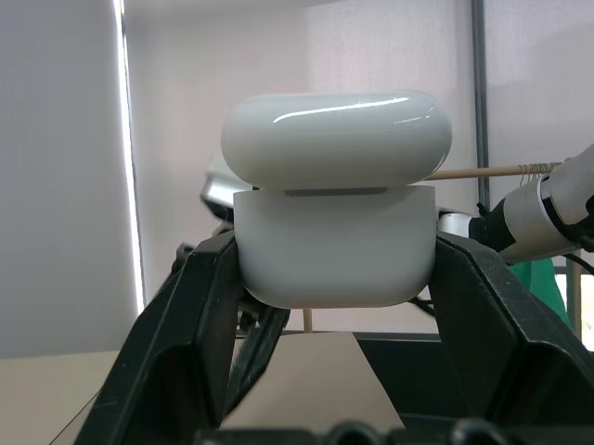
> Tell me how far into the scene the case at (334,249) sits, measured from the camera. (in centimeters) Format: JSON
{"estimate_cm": 8.8}
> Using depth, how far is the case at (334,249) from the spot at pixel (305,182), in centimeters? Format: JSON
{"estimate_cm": 1.9}
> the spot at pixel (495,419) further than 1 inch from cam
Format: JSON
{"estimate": true}
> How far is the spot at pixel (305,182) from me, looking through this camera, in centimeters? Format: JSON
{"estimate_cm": 8.0}
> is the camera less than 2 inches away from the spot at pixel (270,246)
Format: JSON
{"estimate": false}
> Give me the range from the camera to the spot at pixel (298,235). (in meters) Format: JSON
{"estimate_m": 0.088}
